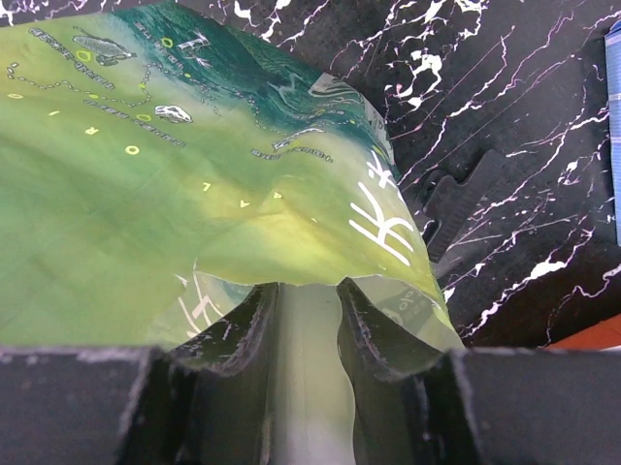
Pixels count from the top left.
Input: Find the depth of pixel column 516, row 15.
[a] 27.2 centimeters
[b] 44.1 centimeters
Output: a
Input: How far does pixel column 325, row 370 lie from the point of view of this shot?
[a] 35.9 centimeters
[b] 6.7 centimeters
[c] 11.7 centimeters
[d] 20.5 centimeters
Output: c
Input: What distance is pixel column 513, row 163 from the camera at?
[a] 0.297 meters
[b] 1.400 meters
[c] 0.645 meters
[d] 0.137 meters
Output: a
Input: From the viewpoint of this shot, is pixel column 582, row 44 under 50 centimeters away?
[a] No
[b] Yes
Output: b
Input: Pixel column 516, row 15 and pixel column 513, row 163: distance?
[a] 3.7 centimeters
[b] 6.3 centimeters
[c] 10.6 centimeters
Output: c
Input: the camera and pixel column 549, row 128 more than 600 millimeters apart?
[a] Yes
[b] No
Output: b
